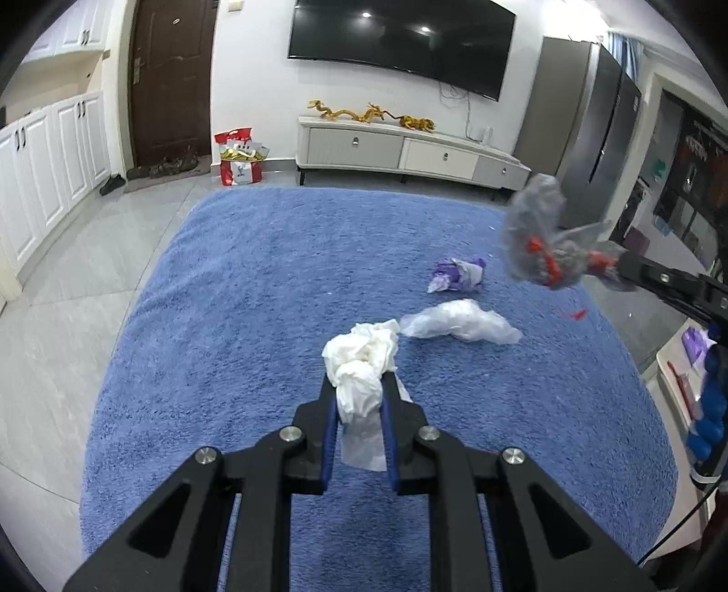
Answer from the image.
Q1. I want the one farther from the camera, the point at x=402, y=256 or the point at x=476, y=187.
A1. point at x=476, y=187

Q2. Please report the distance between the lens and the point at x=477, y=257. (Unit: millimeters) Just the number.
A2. 350

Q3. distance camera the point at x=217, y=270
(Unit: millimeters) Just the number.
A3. 267

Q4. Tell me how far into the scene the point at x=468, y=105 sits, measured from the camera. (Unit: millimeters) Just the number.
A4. 1607

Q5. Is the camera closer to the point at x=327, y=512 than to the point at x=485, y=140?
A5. yes

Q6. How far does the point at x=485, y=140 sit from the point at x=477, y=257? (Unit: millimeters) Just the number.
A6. 2136

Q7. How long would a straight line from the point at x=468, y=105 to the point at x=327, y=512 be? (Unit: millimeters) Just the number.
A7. 2384

